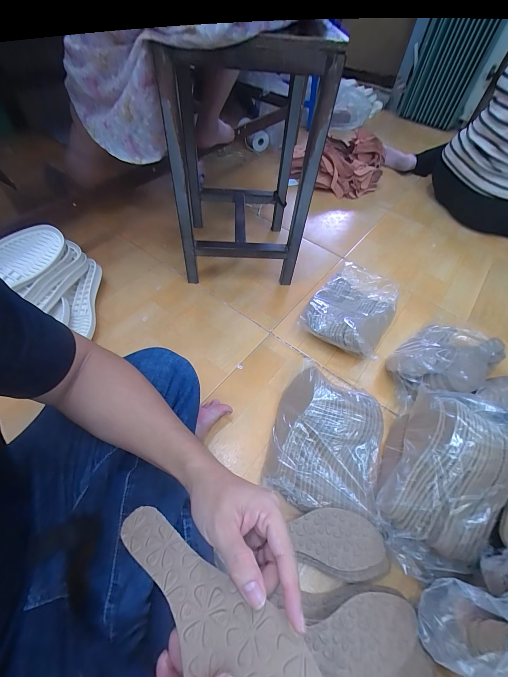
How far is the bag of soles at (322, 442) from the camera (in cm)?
55.3
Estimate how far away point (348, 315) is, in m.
0.719
